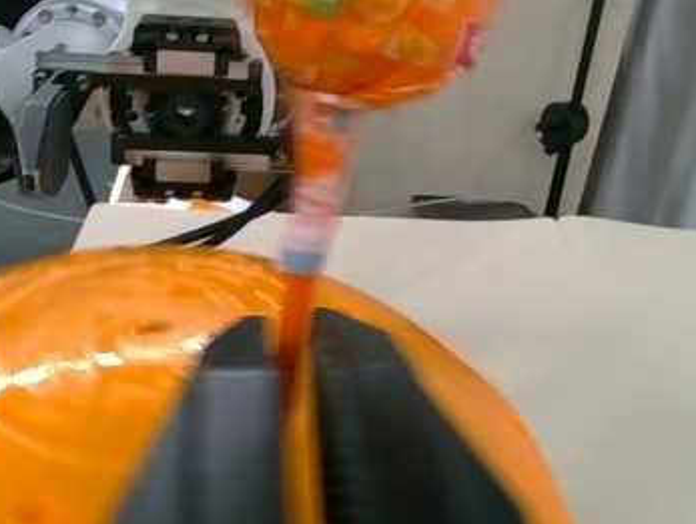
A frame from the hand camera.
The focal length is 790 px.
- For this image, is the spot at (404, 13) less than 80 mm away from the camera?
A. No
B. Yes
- A
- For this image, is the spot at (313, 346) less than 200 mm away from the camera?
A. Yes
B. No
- A
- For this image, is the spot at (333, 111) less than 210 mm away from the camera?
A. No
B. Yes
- B
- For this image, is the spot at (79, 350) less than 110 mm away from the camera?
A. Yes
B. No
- B
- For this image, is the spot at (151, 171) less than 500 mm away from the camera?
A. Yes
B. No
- A
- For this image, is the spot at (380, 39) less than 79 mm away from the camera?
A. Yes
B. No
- B
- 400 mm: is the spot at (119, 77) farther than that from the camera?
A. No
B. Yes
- A
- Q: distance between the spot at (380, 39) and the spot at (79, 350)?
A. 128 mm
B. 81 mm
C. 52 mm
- B
